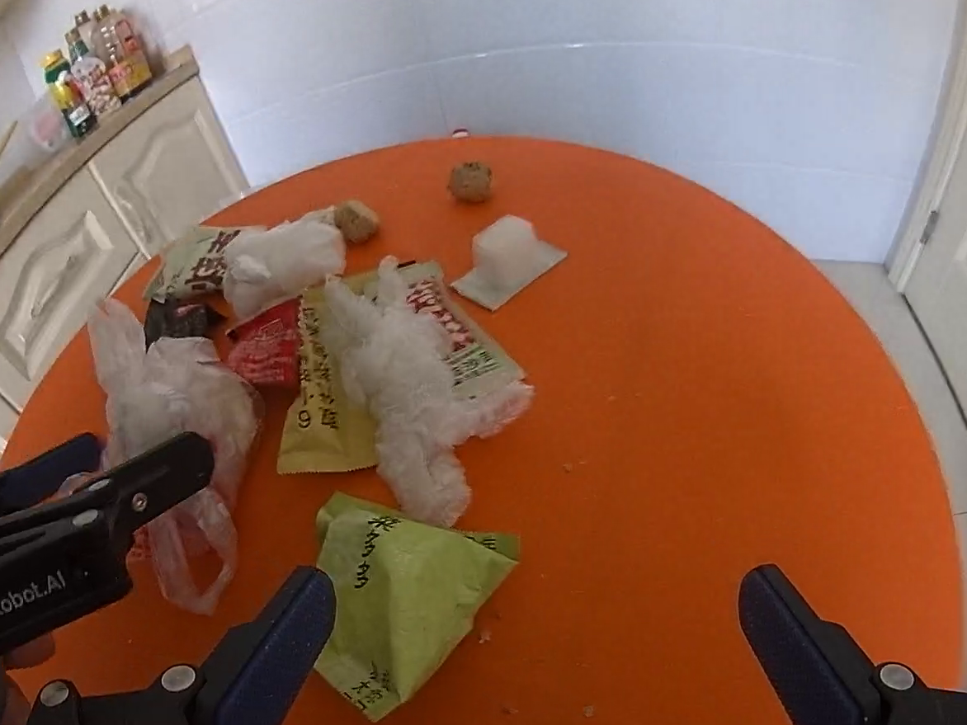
Prompt: Because of the bag near (166, 395), which side of the frame is the risky lane, right or left?
[A] left [B] right
Response: A

Prompt: After a vertical flip of this frame, where would the bag near (166, 395) appear: right or left?
[A] right [B] left
Response: B

